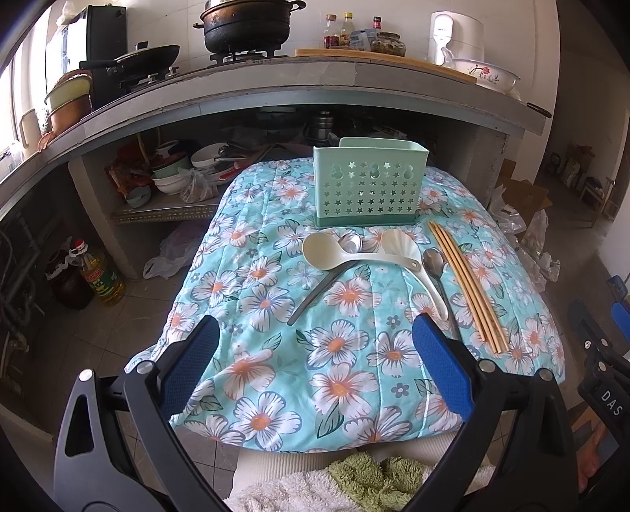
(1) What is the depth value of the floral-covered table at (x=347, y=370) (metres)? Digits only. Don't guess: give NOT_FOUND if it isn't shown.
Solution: 0.23
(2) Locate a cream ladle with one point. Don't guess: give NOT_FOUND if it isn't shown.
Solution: (x=335, y=254)
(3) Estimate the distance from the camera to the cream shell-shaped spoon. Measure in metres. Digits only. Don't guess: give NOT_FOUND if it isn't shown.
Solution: 0.38
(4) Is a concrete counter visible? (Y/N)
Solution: Y
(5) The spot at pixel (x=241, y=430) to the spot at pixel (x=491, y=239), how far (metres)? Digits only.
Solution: 0.49
